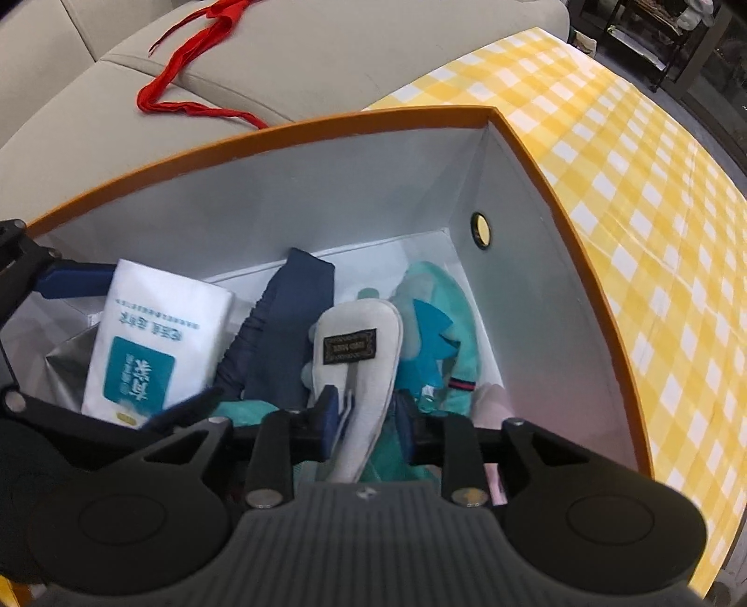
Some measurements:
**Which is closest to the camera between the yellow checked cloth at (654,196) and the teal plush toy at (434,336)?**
The teal plush toy.

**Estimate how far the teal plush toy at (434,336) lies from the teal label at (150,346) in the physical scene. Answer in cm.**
About 14.5 cm.

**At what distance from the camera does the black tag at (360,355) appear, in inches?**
About 6.6 in.

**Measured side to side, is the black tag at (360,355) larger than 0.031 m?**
No.

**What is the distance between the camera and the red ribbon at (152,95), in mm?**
About 290 mm.

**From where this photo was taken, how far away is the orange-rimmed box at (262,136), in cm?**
About 13.2 cm.

